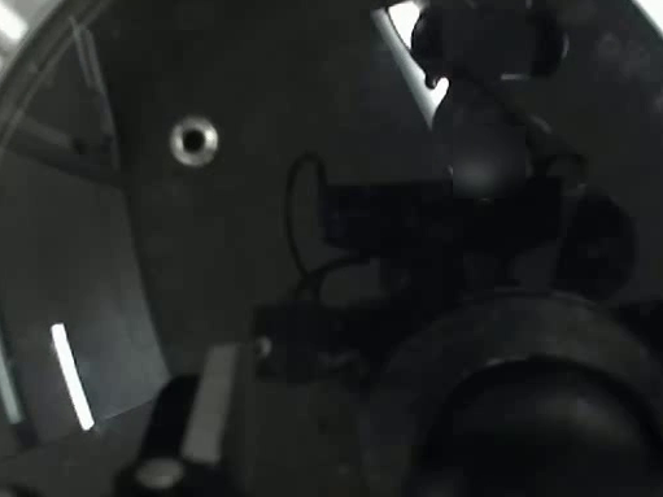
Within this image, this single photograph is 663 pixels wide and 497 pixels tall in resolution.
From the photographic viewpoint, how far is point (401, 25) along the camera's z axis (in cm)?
20.3

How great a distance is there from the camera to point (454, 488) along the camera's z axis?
0.555 feet

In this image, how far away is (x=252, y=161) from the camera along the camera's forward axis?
0.681 feet

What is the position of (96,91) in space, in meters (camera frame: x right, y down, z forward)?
(-0.051, -0.034, 0.208)

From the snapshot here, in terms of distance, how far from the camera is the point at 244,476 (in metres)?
0.13

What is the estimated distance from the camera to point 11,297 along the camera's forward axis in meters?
0.21

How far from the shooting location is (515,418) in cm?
16.9

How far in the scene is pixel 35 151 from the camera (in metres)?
0.21

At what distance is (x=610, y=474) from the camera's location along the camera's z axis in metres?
0.17

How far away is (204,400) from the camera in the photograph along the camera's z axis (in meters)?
0.14
